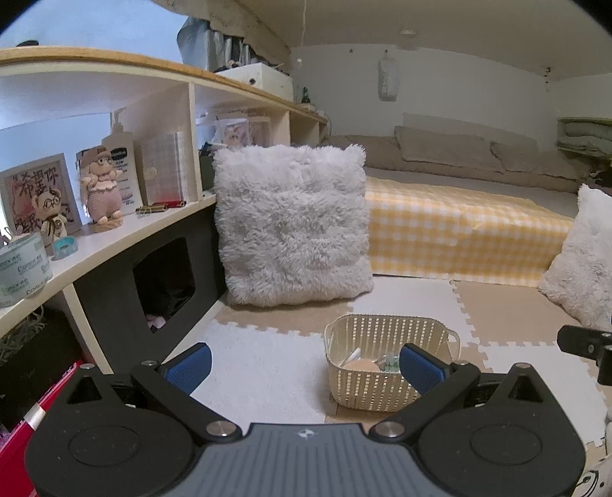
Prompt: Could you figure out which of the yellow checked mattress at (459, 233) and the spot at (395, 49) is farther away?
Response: The spot at (395, 49)

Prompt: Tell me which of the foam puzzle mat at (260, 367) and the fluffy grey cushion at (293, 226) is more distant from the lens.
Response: The fluffy grey cushion

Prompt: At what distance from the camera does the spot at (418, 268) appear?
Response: 0.759 m

